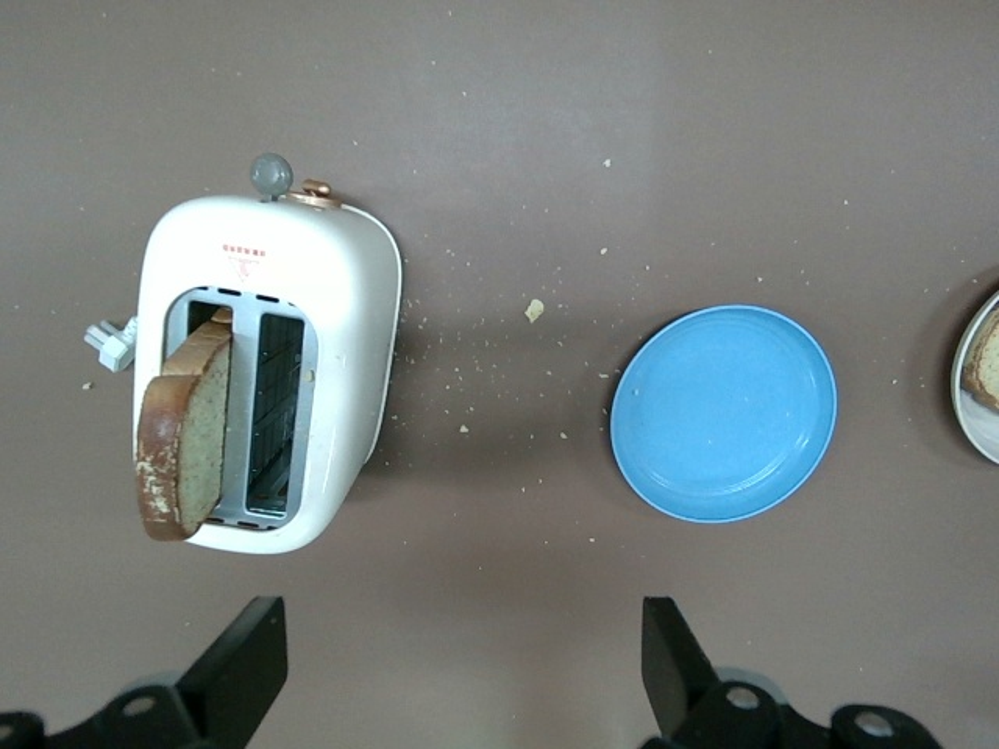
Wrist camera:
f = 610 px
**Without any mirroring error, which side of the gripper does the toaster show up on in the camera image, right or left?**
Left.

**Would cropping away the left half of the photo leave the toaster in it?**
No.

